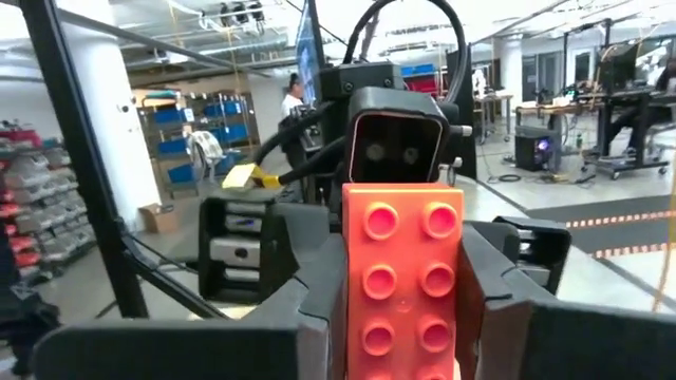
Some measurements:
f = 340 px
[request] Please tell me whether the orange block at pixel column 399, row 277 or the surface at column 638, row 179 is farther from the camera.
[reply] surface at column 638, row 179
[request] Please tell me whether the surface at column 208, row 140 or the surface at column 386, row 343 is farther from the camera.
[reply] surface at column 208, row 140
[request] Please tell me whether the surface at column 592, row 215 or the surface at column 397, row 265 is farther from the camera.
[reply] surface at column 592, row 215
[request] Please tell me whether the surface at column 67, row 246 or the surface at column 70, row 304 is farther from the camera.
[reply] surface at column 67, row 246
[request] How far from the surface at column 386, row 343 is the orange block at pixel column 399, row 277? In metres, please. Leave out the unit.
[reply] 0.02
